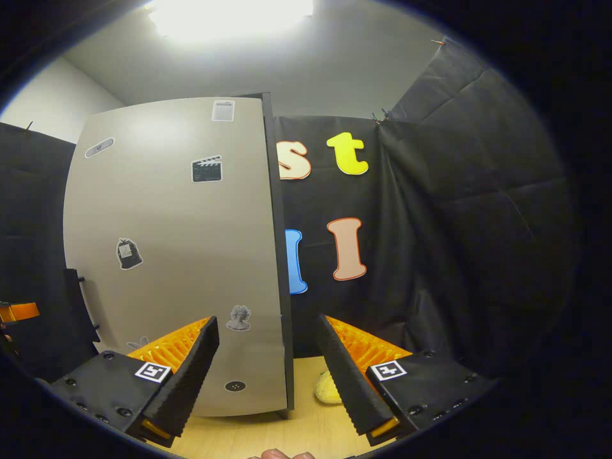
[INFO] depth order point (341, 363) vs point (416, 262) - farther: point (416, 262)
[INFO] measured depth of point (437, 220): 26.7 inches
[INFO] point (384, 282) camera depth: 35.5 inches
[INFO] camera range to point (402, 185): 35.1 inches
